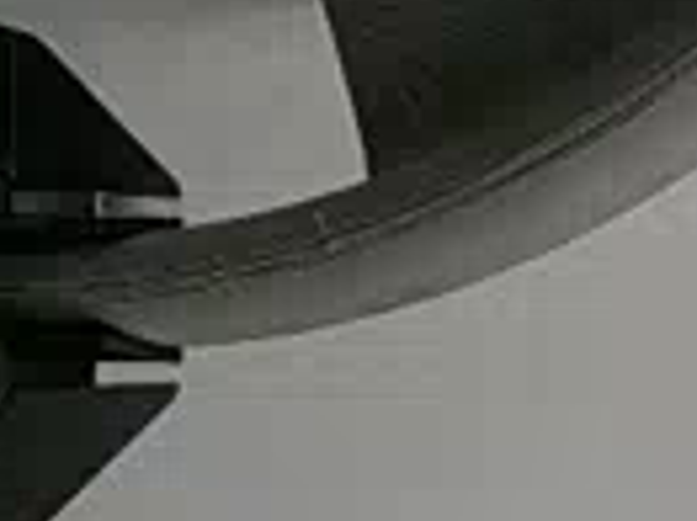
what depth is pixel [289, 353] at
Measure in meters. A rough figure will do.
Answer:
0.38 metres
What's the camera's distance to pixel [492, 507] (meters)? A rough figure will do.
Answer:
0.36 metres
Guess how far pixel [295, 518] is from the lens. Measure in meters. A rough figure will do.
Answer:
0.38 metres
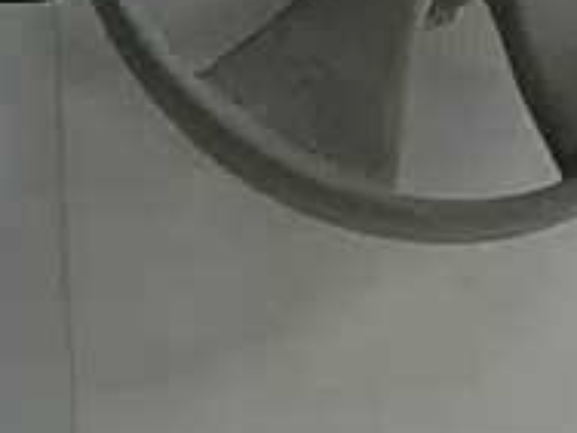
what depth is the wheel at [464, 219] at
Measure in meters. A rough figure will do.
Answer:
0.23 metres
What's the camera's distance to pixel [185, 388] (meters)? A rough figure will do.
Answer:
0.35 metres
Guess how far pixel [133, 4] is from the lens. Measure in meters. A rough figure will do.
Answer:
0.24 metres
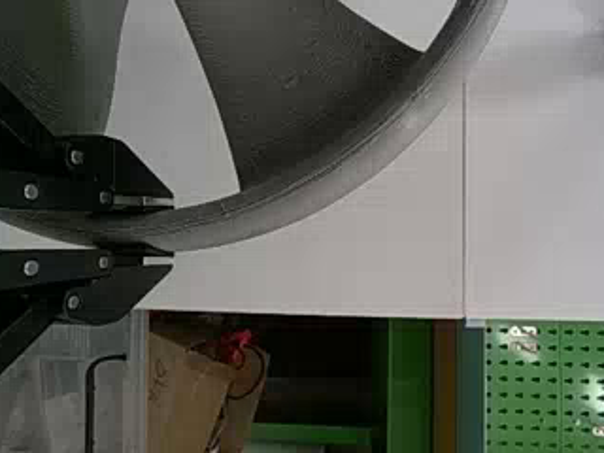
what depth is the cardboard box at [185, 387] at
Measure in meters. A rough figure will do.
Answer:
0.77 metres
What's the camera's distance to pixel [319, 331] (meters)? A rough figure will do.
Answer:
1.38 metres
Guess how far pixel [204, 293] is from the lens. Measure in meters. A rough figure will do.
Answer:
0.45 metres
